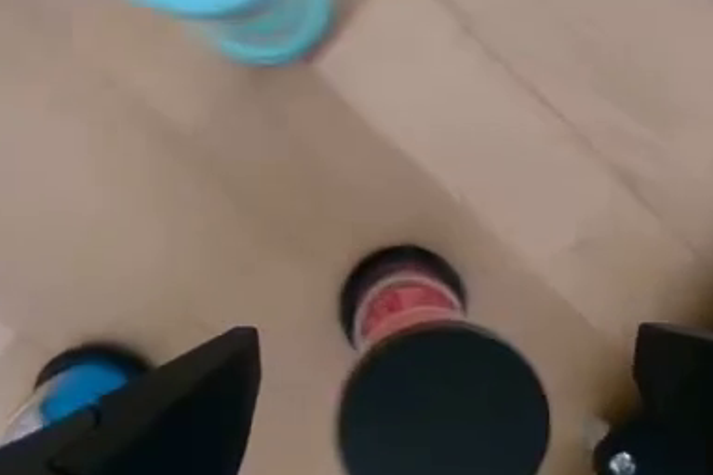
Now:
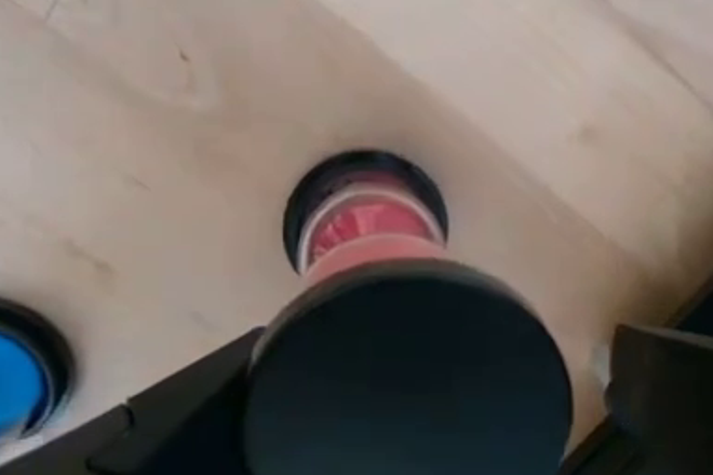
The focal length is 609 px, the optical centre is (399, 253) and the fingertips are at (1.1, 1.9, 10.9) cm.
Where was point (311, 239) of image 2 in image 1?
[365, 312]
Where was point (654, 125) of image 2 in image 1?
[633, 244]
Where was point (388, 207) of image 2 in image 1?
[424, 290]
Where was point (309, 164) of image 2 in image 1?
[364, 254]
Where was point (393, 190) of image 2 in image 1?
[428, 277]
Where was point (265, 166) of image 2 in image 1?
[330, 254]
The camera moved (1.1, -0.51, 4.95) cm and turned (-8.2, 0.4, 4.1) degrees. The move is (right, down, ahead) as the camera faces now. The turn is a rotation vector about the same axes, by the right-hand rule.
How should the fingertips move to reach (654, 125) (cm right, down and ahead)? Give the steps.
Same point in image 1: (633, 244)
Lens distortion: small
With the camera's turn undone = (633, 244) rotated by (8.2, -0.4, -4.1) degrees = (627, 139)
Shift in x = 627 - 654 = -27 px
Pixels from centre = 627 - 399 = 228 px
Depth = (focal length * move right - pixels from centre * move ahead) / shift = (609 * 1.1 - 228 * 4.95) / (-27) = (669.9 - 1128.6) / (-27) = -458.7 / (-27) = 17.0 cm
Right of the camera = (x - centre x) * depth / focal length = (654 - 399) * 17.0 / 609 = 7.1 cm
Down from the camera = (y - centre y) * depth / focal length = (125 - 253) * 17.0 / 609 = -3.6 cm
From the fingertips = (right, down, depth) - fingertips = (7.1, -3.6, 17.0) - (1.1, 1.9, 10.9) = (6.0, -5.5, 6.1) cm
If I closed now, would that point be between the fingertips? no
